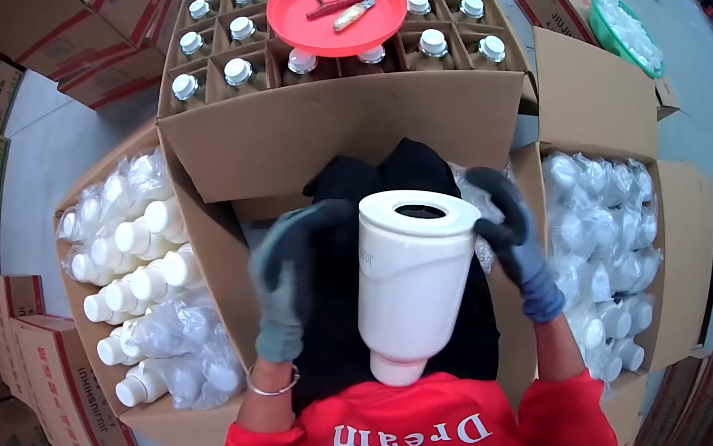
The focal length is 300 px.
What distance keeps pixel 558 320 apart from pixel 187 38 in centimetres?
76.4

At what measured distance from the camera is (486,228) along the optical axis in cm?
25.5

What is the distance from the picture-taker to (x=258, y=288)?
25.0 cm

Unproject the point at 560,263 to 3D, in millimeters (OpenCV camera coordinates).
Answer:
(458, 91, 538)

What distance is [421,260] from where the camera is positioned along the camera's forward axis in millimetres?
272

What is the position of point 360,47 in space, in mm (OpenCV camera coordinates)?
(11, -279, 411)

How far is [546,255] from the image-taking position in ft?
1.77

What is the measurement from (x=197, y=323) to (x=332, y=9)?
667 mm

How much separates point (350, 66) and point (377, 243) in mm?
370

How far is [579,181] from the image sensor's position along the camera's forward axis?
0.55m

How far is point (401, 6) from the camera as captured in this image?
38.6cm

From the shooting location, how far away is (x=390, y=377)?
1.157 ft

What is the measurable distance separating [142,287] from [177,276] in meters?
0.12

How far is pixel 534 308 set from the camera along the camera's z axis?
27.9cm

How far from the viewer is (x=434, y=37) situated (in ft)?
1.35

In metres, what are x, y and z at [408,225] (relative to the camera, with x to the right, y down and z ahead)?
(0.049, 0.002, 0.276)

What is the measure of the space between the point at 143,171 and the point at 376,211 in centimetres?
57.3
